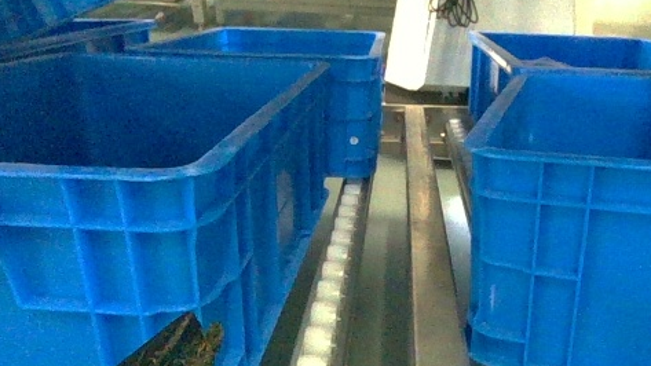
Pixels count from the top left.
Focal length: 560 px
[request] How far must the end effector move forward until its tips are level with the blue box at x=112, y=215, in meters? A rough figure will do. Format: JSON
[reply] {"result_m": 0.16}
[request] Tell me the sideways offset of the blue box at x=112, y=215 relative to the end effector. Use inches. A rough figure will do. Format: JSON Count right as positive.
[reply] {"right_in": -6}
